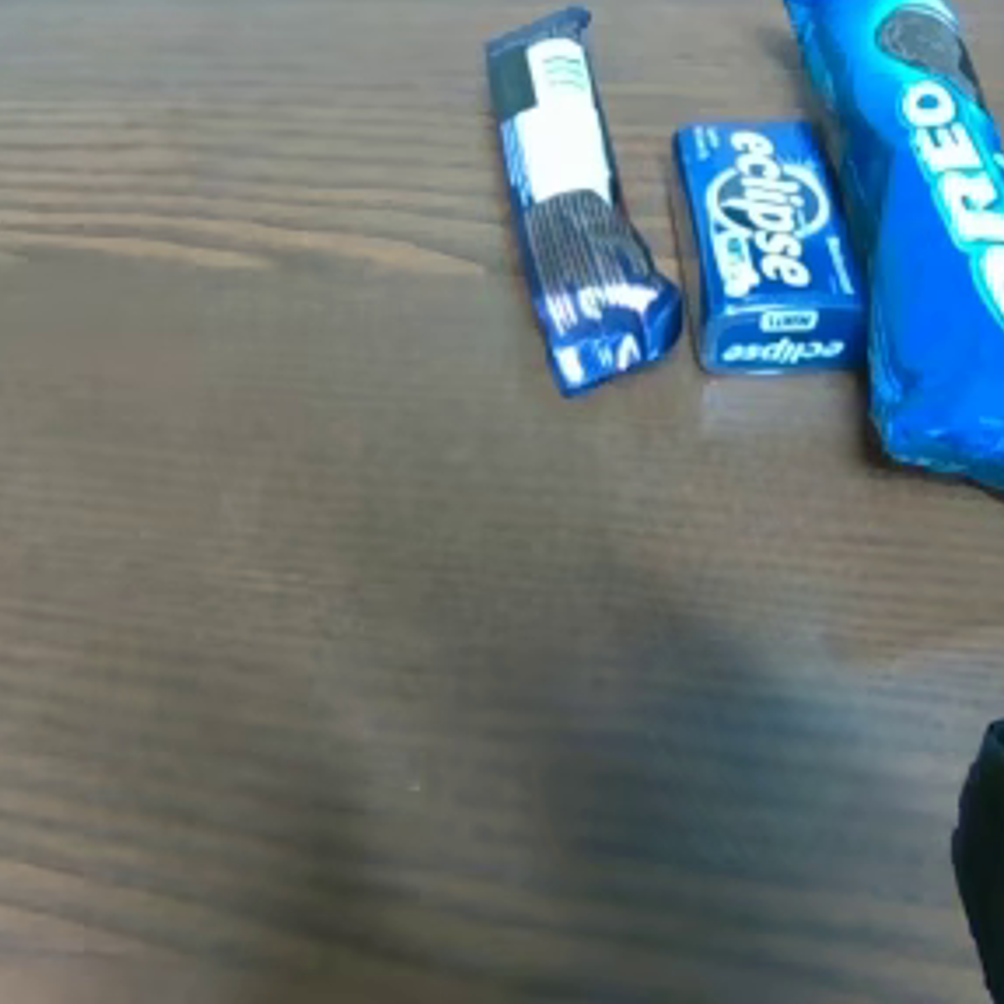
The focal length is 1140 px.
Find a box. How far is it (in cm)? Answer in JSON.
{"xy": [774, 288], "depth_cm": 27.2}
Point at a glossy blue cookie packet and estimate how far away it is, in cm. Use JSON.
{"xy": [984, 390], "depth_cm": 23.3}
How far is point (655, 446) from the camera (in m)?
0.273
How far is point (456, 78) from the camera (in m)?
0.381
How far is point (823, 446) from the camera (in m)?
0.269
